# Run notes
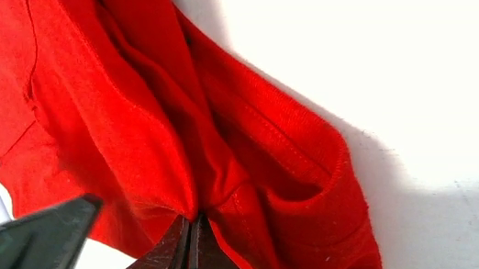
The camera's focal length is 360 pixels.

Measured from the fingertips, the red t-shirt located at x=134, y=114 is 5 centimetres away.
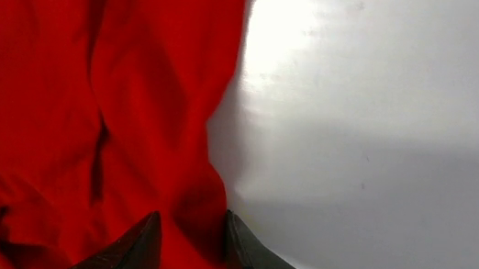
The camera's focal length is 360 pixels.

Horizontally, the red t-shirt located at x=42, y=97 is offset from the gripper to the left.
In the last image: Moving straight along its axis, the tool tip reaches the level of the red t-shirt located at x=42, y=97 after 5 centimetres.
